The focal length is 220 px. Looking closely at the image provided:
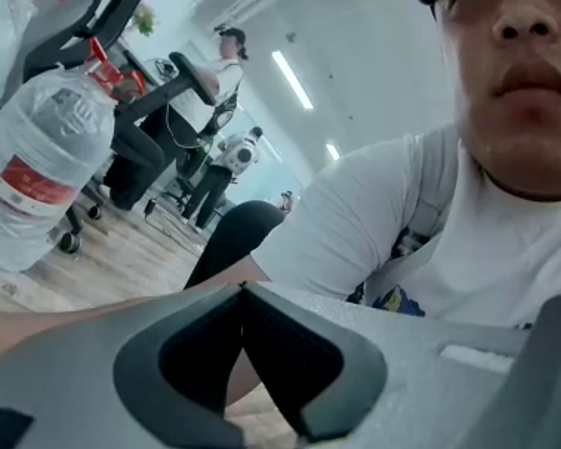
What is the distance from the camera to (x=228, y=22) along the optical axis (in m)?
2.60

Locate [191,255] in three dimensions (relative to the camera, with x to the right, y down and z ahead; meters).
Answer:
(-0.698, 0.270, 1.733)

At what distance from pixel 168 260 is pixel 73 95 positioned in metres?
1.14

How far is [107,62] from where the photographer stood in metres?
0.32

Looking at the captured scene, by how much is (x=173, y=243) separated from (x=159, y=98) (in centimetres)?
129.5

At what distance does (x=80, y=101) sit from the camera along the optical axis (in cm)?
28.4

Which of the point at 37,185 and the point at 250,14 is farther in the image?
the point at 250,14

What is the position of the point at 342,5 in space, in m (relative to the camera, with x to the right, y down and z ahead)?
(0.922, -2.653, 1.954)

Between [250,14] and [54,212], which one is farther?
[250,14]

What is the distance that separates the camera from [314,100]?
12.613 feet

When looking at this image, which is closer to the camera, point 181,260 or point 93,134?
point 93,134

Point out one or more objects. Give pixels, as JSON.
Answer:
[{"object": "person", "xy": [511, 159]}]

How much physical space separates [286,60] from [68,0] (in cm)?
355.2

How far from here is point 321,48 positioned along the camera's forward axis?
277.0 centimetres

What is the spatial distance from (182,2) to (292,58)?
2133mm

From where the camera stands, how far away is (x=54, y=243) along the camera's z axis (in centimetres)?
47.9

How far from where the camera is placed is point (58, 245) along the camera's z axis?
0.53 m

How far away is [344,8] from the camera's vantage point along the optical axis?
1.99 metres
